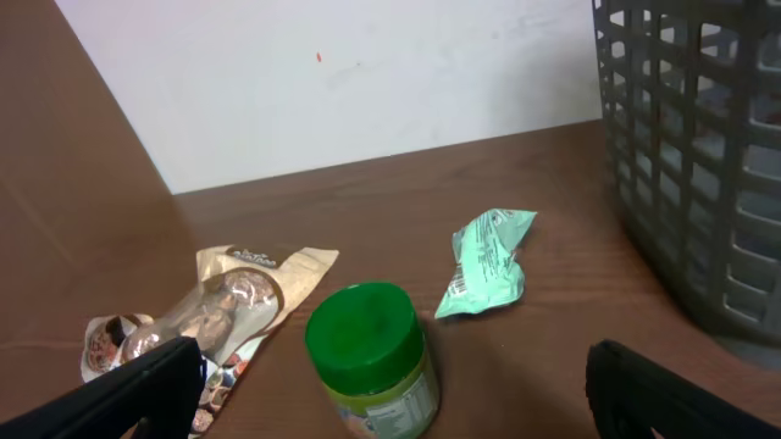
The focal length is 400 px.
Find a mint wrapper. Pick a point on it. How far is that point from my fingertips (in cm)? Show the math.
Where the fingertips would meet: at (389, 360), depth ≈ 9.5 cm
Mint wrapper: at (488, 262), depth ≈ 29.8 cm
Forward = object depth - fingertip depth = 29.8 - 9.5 = 20.3 cm
Right of the fingertips ≈ 7.3 cm
Down from the fingertips ≈ -0.2 cm
Total distance = sqrt(forward^2 + right^2 + down^2) = sqrt(20.3^2 + 7.3^2 + (-0.2)^2) = 21.6 cm
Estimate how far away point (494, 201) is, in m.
0.456
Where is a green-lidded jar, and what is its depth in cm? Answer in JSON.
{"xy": [366, 354], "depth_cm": 20.9}
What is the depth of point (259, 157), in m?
0.669
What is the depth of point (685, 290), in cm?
26.8
